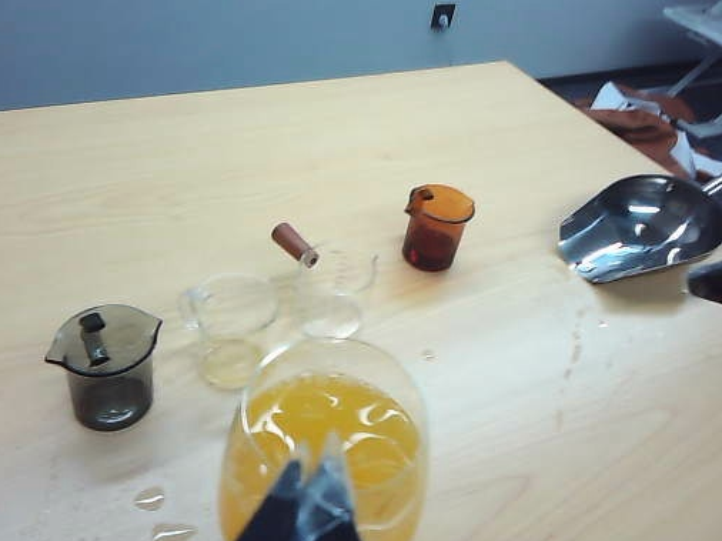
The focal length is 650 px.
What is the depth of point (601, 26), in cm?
285.2
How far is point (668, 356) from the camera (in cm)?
56.1
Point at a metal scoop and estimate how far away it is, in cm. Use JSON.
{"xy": [644, 226], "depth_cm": 68.5}
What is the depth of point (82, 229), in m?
0.566
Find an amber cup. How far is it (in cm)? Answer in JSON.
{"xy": [437, 229], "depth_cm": 56.2}
